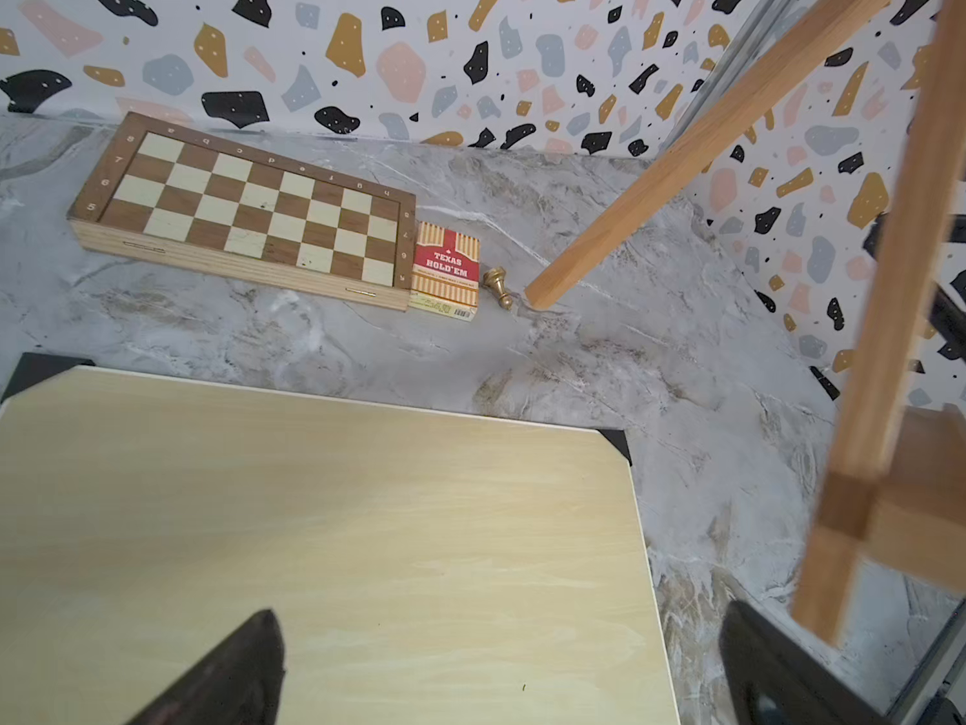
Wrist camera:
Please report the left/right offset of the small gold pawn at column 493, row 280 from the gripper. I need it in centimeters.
1.2 centimeters left
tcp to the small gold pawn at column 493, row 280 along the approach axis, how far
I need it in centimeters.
around 37.9 centimeters
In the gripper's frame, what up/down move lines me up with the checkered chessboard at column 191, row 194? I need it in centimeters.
5.7 centimeters up
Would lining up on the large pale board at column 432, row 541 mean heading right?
no
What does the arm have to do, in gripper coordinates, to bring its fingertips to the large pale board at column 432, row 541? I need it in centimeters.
5.3 centimeters left, 15.3 centimeters down, 17.2 centimeters forward
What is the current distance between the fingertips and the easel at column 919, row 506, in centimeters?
around 11.8 centimeters
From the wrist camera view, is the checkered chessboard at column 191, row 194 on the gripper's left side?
yes
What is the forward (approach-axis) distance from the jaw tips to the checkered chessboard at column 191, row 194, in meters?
around 0.305 meters
